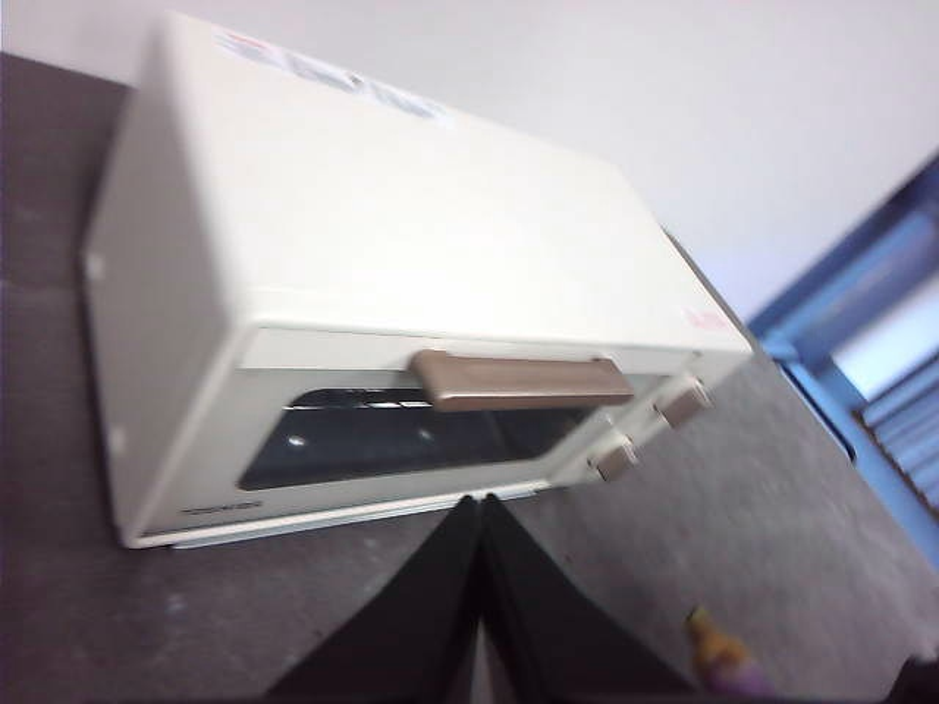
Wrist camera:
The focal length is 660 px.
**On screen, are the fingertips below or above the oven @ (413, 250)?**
Below

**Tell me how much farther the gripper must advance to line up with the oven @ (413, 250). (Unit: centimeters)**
About 20 cm

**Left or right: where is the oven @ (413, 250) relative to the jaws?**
Left

